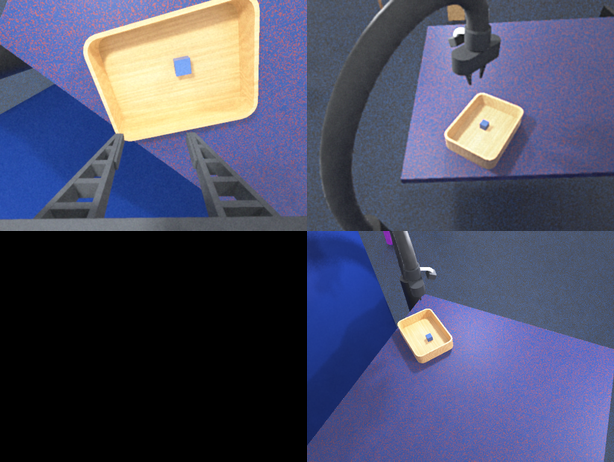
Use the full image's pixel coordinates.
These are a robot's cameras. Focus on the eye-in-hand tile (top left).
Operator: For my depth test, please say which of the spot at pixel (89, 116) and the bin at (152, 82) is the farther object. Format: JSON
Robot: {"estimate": "spot at pixel (89, 116)"}
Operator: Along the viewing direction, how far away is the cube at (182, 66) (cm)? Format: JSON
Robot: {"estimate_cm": 29.4}
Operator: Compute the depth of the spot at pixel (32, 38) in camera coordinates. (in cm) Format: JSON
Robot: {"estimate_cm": 30.7}
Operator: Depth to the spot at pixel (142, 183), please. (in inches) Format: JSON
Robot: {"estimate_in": 33.2}
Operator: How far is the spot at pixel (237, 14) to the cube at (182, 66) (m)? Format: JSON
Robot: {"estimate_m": 0.118}
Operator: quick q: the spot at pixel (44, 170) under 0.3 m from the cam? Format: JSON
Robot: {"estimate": false}
